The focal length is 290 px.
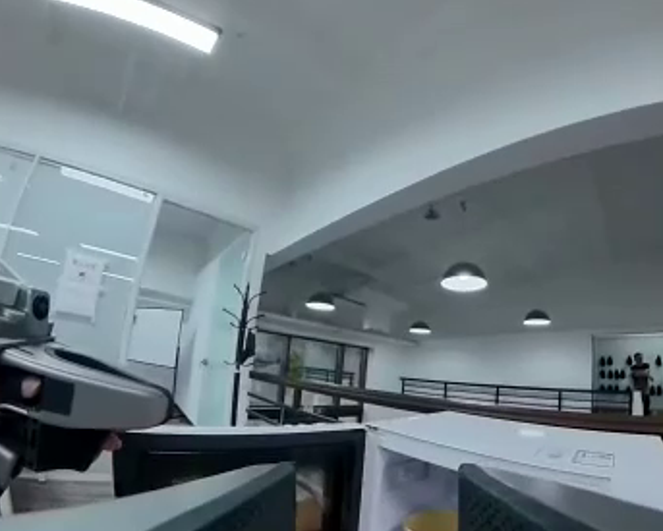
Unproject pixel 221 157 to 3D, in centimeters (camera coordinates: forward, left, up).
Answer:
(294.7, 111.0, 110.7)

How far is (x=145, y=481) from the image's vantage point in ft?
0.809

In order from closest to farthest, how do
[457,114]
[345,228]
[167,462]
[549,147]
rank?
1. [167,462]
2. [549,147]
3. [457,114]
4. [345,228]

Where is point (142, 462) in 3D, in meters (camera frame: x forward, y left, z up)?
(0.251, 0.217, -0.201)

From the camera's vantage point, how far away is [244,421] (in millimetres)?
2243

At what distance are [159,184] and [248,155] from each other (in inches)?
37.95

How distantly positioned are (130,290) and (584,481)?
2738 mm

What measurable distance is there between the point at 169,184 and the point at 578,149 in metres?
2.973

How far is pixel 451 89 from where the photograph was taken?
63.91 inches

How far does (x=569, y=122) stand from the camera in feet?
3.121

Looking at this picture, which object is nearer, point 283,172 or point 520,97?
point 520,97

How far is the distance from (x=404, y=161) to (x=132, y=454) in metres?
1.819

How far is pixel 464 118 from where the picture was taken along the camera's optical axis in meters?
1.448

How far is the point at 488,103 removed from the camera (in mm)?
1353

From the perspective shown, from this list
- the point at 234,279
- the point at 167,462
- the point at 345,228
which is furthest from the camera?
the point at 234,279

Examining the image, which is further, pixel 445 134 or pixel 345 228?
pixel 345 228

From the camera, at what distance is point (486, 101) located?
1.370 m

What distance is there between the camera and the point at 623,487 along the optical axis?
131 millimetres

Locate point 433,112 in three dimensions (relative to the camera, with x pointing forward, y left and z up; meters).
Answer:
(1.677, -0.588, 0.950)

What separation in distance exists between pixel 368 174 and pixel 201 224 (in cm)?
168.3

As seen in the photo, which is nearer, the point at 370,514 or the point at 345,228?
the point at 370,514

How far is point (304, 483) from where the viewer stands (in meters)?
0.340

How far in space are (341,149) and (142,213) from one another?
5.742 feet
